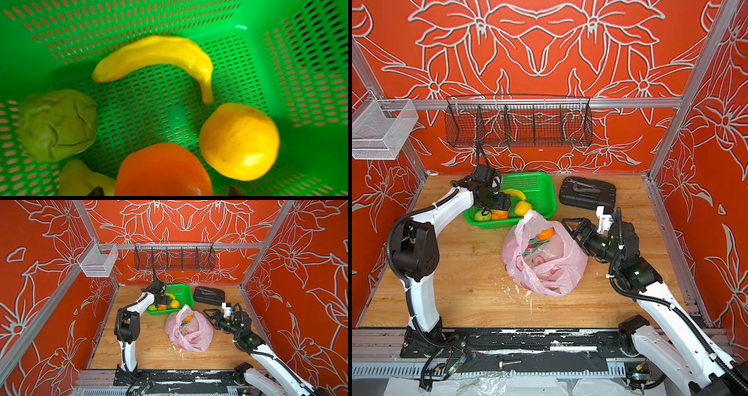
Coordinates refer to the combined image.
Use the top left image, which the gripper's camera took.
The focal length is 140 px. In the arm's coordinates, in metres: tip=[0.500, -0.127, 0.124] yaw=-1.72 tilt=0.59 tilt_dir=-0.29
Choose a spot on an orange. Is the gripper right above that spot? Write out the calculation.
Orange: pixel (162, 192)
Where the gripper would land: (163, 195)
Offset right in the image ≈ -0.002 m
Offset up in the image ≈ 0.006 m
Image right, in the arm's axes = (cos(yaw), sin(yaw)) = (cos(-1.72), sin(-1.72)) = (-0.149, -0.989)
Image up, in the arm's axes = (-sin(yaw), cos(yaw)) = (0.989, -0.149)
Move = offset right × image right + offset up × image up = -0.002 × (-0.149, -0.989) + 0.006 × (0.989, -0.149) = (0.006, 0.001) m
Goal = tip + move = (0.500, -0.127) + (0.006, 0.001) = (0.506, -0.126) m
Distance to move = √(0.006² + 0.001²) = 0.006 m
Lined up (within 0.02 m)? 0.006 < 0.02, so yes
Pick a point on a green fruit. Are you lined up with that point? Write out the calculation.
Green fruit: pixel (57, 124)
Where the gripper would land: (163, 195)
Offset right in the image ≈ -0.090 m
Offset up in the image ≈ 0.047 m
Image right, in the arm's axes = (cos(yaw), sin(yaw)) = (cos(-1.72), sin(-1.72)) = (-0.149, -0.989)
Image up, in the arm's axes = (-sin(yaw), cos(yaw)) = (0.989, -0.149)
Move = offset right × image right + offset up × image up = -0.090 × (-0.149, -0.989) + 0.047 × (0.989, -0.149) = (0.060, 0.082) m
Goal = tip + move = (0.500, -0.127) + (0.060, 0.082) = (0.560, -0.045) m
Distance to move = √(0.060² + 0.082²) = 0.102 m
Lined up (within 0.02 m)? 0.102 ≥ 0.02, so no
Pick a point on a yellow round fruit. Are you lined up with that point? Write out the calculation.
Yellow round fruit: pixel (240, 141)
Where the gripper would land: (163, 195)
Offset right in the image ≈ 0.075 m
Offset up in the image ≈ 0.032 m
Image right, in the arm's axes = (cos(yaw), sin(yaw)) = (cos(-1.72), sin(-1.72)) = (-0.149, -0.989)
Image up, in the arm's axes = (-sin(yaw), cos(yaw)) = (0.989, -0.149)
Move = offset right × image right + offset up × image up = 0.075 × (-0.149, -0.989) + 0.032 × (0.989, -0.149) = (0.020, -0.079) m
Goal = tip + move = (0.500, -0.127) + (0.020, -0.079) = (0.520, -0.206) m
Distance to move = √(0.020² + (-0.079)²) = 0.081 m
Lined up (within 0.02 m)? 0.081 ≥ 0.02, so no
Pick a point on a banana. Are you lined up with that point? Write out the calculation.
Banana: pixel (156, 53)
Where the gripper would land: (163, 195)
Offset right in the image ≈ -0.003 m
Offset up in the image ≈ 0.130 m
Image right, in the arm's axes = (cos(yaw), sin(yaw)) = (cos(-1.72), sin(-1.72)) = (-0.149, -0.989)
Image up, in the arm's axes = (-sin(yaw), cos(yaw)) = (0.989, -0.149)
Move = offset right × image right + offset up × image up = -0.003 × (-0.149, -0.989) + 0.130 × (0.989, -0.149) = (0.129, -0.016) m
Goal = tip + move = (0.500, -0.127) + (0.129, -0.016) = (0.629, -0.143) m
Distance to move = √(0.129² + (-0.016)²) = 0.130 m
Lined up (within 0.02 m)? 0.130 ≥ 0.02, so no
